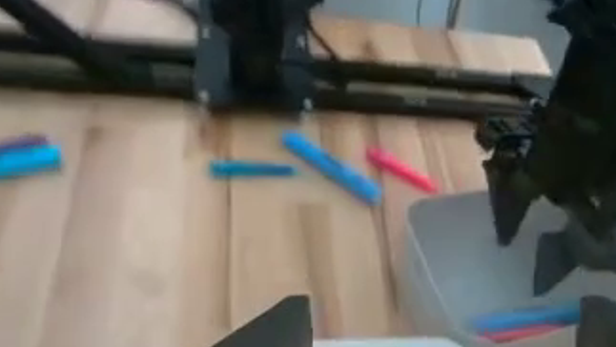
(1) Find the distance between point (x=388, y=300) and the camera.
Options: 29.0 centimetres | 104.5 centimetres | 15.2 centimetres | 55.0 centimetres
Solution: 55.0 centimetres
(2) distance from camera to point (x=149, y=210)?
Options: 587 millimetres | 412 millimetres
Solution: 587 millimetres
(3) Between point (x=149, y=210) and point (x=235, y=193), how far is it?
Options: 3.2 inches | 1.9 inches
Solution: 3.2 inches
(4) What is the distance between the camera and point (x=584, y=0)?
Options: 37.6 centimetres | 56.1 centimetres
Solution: 37.6 centimetres
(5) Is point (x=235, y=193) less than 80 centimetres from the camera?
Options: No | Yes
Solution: Yes
